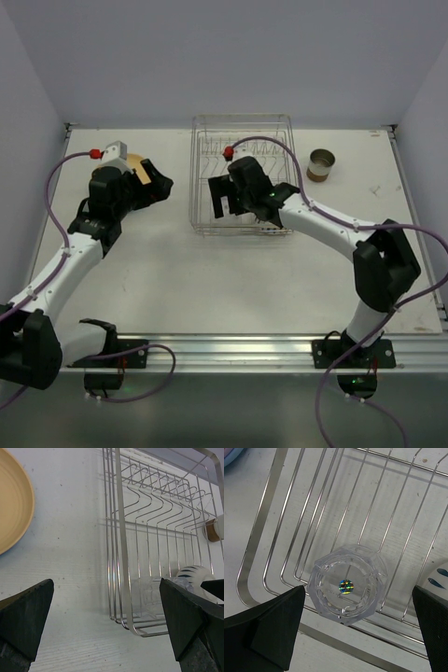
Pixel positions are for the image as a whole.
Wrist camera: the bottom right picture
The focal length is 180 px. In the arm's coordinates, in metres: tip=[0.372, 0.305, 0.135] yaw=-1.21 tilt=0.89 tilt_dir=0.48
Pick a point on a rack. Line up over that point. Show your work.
Rack: at (261, 518)
Spot straight below the gripper: (360, 582)
Gap right in the image ≈ -0.093 m
Gap up in the image ≈ 0.059 m
Image right, in the arm's axes = (cos(yaw), sin(yaw)) = (cos(-1.21), sin(-1.21)) = (0.353, -0.936)
Image up, in the arm's axes = (-sin(yaw), cos(yaw)) = (0.936, 0.353)
Move = gap right × image right + gap up × image up = -0.093 × (0.353, -0.936) + 0.059 × (0.936, 0.353) = (0.022, 0.108) m
New position = tip + move = (0.372, 0.305) + (0.022, 0.108) = (0.394, 0.413) m
Length of the move = √(0.022² + 0.108²) = 0.110 m
Lined up before the move (within 0.02 m)? 0.110 ≥ 0.02, so no
